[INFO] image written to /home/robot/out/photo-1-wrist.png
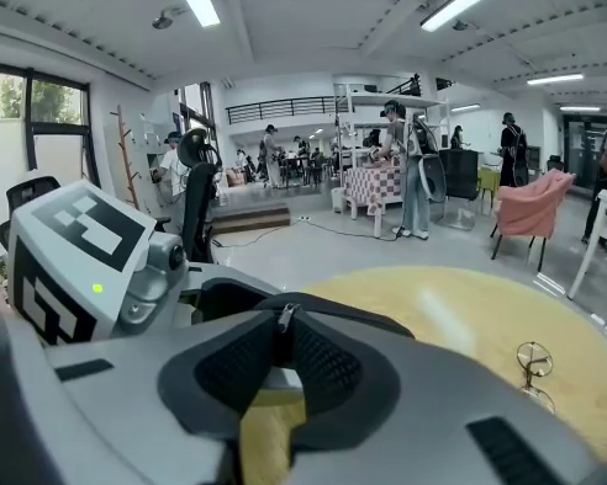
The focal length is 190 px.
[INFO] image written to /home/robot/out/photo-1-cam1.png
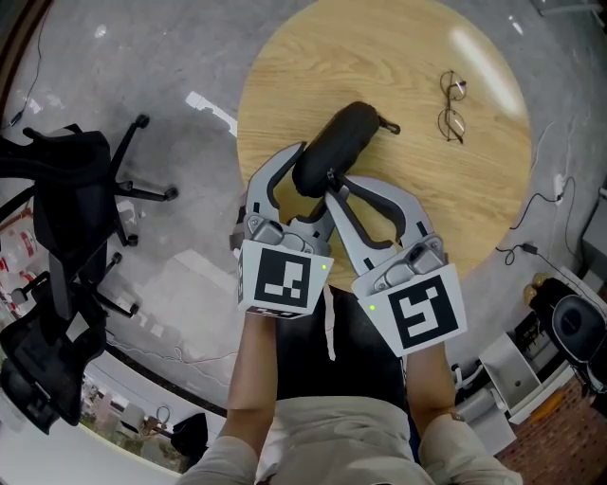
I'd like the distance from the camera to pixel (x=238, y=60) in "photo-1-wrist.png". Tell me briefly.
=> About 2.09 m from the camera.
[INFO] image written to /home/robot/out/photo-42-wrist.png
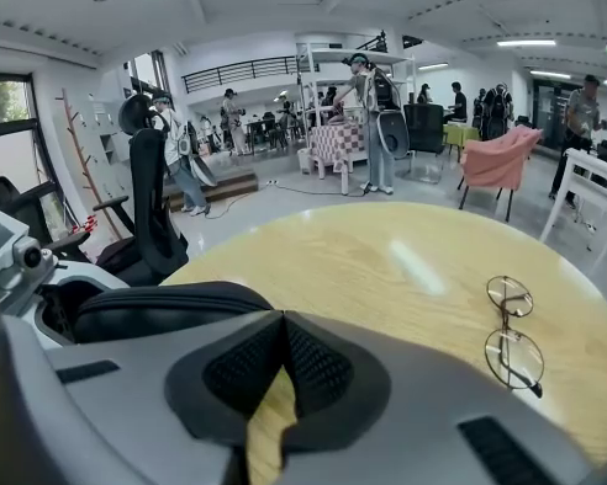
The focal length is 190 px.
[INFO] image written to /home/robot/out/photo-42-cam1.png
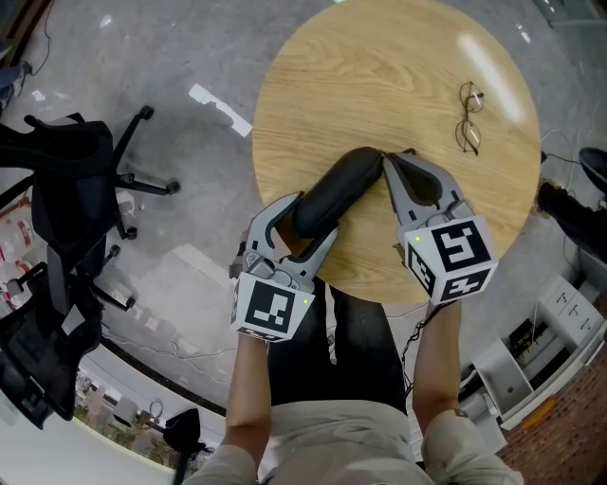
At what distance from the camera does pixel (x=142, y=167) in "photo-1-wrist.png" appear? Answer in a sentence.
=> Its depth is about 1.77 m.
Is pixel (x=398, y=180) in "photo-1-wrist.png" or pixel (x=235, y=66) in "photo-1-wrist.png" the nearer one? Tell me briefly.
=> Looks like pixel (x=398, y=180) in "photo-1-wrist.png".
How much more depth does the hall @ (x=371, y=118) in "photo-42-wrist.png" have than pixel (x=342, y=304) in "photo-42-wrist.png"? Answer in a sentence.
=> I'd say 1.38 m.
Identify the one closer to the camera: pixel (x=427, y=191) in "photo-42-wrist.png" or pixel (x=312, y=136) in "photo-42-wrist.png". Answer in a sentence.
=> Pixel (x=427, y=191) in "photo-42-wrist.png" is closer.
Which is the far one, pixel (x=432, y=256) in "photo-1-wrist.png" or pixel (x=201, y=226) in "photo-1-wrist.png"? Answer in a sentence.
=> The more distant is pixel (x=432, y=256) in "photo-1-wrist.png".
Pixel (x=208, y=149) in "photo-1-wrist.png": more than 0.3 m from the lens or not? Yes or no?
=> Yes
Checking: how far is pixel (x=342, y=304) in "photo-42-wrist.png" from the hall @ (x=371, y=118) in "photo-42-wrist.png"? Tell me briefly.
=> About 1.98 m apart.
